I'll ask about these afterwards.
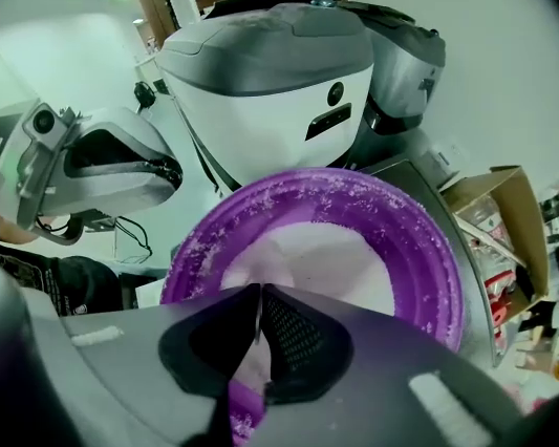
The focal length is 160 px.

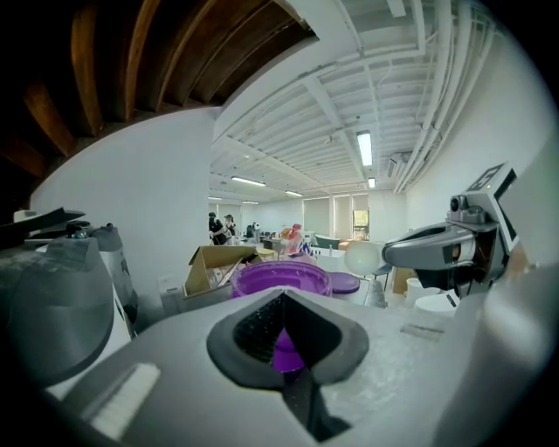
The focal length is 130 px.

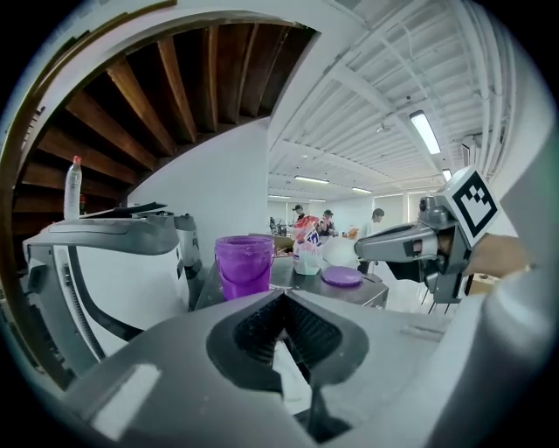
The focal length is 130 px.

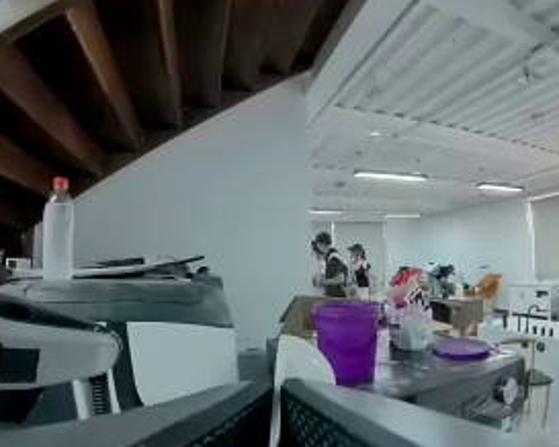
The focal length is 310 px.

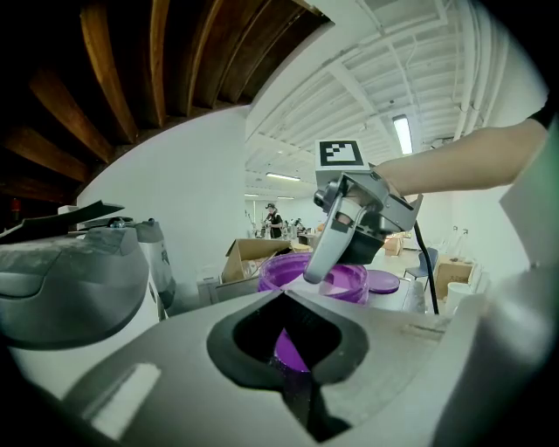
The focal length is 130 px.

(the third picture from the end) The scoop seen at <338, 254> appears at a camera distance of 18.9 centimeters.
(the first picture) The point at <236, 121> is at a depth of 23.9 centimeters.
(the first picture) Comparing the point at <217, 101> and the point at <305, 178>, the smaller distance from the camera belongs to the point at <305, 178>.
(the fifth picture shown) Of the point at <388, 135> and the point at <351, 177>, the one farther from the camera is the point at <388, 135>.
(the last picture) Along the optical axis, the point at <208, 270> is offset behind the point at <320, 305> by 84.1 centimeters.
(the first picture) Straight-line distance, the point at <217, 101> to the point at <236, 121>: 4.8 centimeters.
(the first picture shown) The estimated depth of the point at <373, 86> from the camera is 48.5 centimeters.
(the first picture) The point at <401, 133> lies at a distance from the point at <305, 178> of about 101.0 centimeters.
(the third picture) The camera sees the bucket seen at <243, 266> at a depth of 29.3 centimeters.
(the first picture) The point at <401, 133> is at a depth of 68.8 centimeters.
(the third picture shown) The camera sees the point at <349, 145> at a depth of 218.3 centimeters.
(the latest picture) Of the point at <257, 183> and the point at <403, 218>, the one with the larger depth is the point at <257, 183>.
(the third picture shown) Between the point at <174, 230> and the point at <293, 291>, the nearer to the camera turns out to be the point at <293, 291>.
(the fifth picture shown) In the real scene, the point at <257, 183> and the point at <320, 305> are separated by 449.9 centimeters, point to point.
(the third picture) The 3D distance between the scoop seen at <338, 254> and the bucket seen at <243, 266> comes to 21.0 centimeters.
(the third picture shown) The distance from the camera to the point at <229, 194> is 145.6 centimeters.
